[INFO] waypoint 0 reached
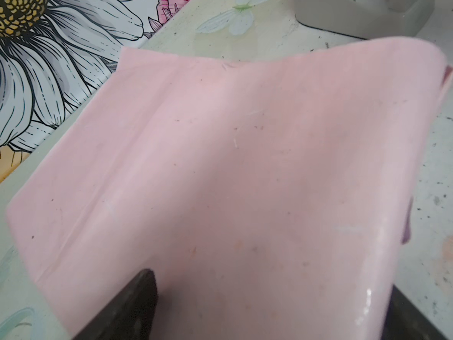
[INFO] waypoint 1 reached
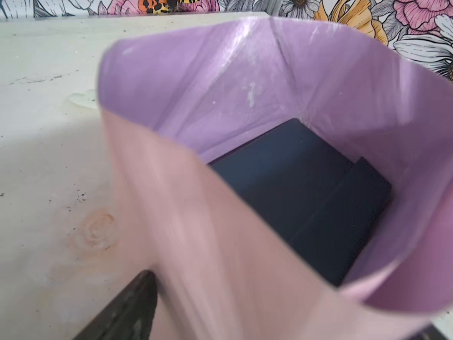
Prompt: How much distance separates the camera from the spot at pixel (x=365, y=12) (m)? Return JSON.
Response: {"estimate_m": 0.545}

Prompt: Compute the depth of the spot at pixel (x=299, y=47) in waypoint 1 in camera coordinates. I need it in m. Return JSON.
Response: {"estimate_m": 0.130}

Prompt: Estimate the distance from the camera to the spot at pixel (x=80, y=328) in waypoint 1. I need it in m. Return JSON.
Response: {"estimate_m": 0.199}

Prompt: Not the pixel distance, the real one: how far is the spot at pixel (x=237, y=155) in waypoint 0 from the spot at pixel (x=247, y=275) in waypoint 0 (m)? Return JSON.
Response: {"estimate_m": 0.045}

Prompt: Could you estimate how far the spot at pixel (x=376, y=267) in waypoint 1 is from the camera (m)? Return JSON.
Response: {"estimate_m": 0.096}

